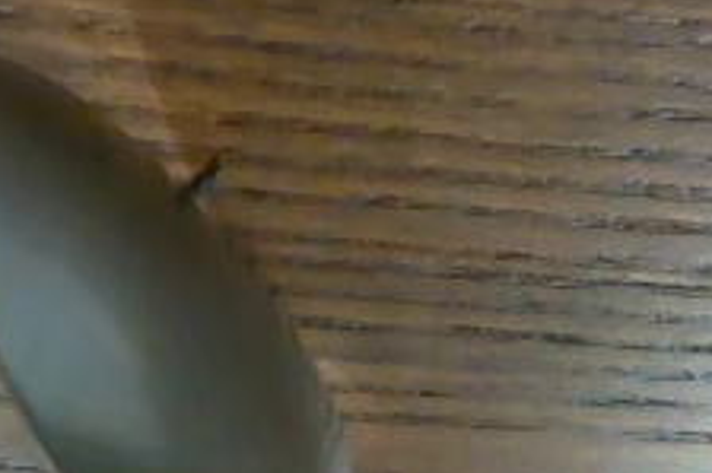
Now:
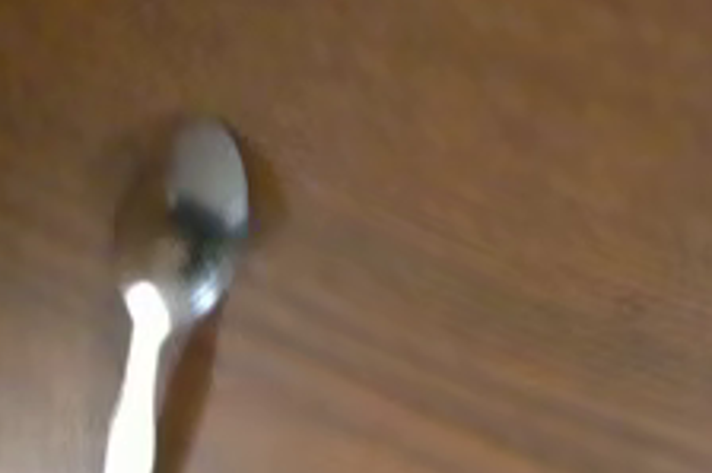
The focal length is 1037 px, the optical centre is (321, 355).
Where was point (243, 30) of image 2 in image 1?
out of view
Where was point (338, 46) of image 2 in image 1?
out of view
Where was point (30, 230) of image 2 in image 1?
out of view
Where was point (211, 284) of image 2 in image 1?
out of view
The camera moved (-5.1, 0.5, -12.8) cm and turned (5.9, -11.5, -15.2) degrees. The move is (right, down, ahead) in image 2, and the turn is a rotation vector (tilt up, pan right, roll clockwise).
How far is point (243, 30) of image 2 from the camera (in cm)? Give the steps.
In image 1: out of view, so can't triangulate
Estimated depth ≈ 20.2 cm
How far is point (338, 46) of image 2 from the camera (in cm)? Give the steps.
In image 1: out of view, so can't triangulate
Estimated depth ≈ 19.8 cm
